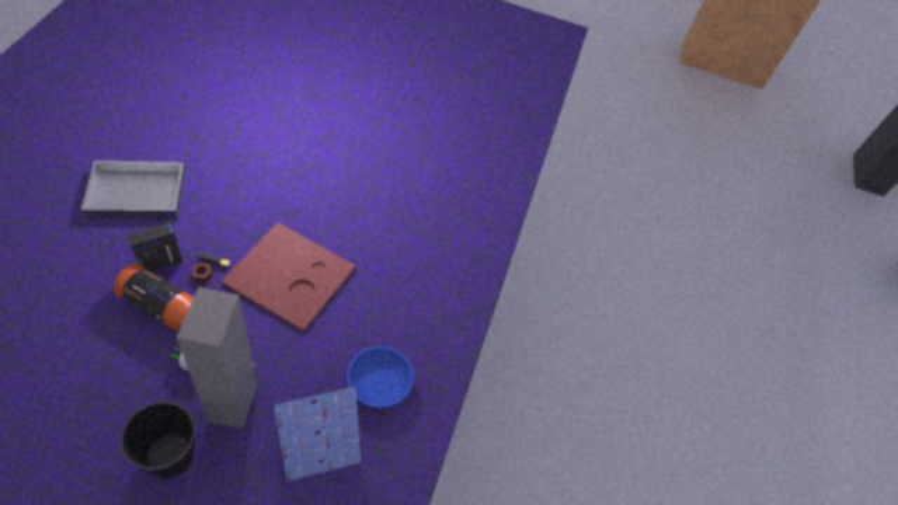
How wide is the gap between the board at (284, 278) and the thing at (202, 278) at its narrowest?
2.0 cm
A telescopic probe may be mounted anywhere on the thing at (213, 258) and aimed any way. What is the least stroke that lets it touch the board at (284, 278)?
0.9 cm
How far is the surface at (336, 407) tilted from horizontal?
71 degrees
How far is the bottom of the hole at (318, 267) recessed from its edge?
0.4 cm
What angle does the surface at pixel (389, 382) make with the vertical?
89 degrees
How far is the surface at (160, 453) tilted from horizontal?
0 degrees
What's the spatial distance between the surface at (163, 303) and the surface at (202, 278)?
8.5 cm
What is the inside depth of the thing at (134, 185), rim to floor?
1.9 cm
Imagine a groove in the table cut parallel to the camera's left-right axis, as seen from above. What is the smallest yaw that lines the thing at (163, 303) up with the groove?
29 degrees
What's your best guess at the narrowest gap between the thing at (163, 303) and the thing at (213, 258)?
6.8 cm
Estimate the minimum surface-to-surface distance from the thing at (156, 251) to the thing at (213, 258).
2.1 cm
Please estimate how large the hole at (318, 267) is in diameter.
2.2 cm
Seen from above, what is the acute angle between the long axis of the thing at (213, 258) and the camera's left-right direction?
14 degrees
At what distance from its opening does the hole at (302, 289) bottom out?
0.6 cm
